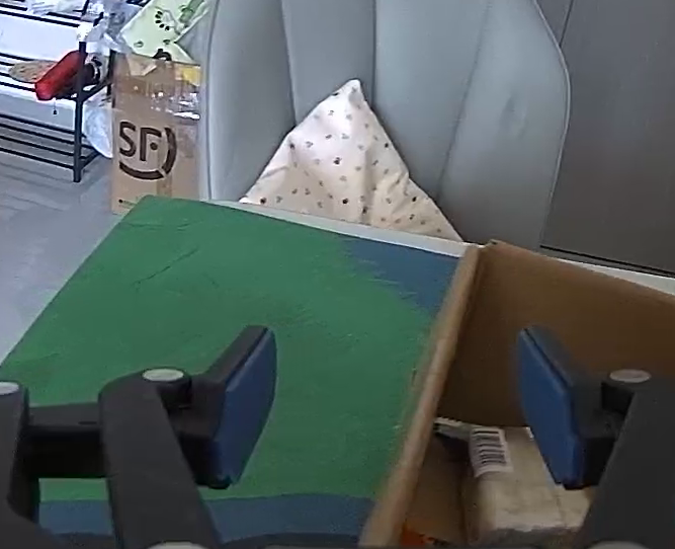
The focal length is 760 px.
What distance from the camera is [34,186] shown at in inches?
74.13

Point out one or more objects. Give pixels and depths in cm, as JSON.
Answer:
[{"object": "open cardboard box", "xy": [622, 327], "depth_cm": 29.0}, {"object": "barcode", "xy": [487, 450], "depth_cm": 28.6}, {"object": "grey chair", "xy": [380, 74], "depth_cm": 86.5}]

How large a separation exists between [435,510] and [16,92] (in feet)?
6.598

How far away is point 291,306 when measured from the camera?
1.364ft

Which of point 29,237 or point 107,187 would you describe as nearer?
point 29,237

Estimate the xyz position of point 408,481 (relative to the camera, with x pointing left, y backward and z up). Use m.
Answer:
(-0.017, -0.182, -0.052)

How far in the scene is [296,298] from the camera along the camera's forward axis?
42.4 cm

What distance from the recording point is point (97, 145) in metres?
1.875

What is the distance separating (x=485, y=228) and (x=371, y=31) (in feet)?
0.916

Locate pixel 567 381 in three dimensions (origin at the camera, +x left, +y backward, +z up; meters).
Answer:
(-0.034, -0.109, -0.017)

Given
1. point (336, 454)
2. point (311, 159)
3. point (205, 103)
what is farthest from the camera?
point (311, 159)

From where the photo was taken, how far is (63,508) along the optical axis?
271 millimetres

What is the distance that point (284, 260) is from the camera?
1.494ft

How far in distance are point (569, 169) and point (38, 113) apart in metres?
1.467

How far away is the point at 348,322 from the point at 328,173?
39.9 cm

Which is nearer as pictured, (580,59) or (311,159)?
(311,159)

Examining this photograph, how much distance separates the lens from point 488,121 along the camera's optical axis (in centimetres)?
88.9

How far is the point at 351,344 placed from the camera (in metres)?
0.396
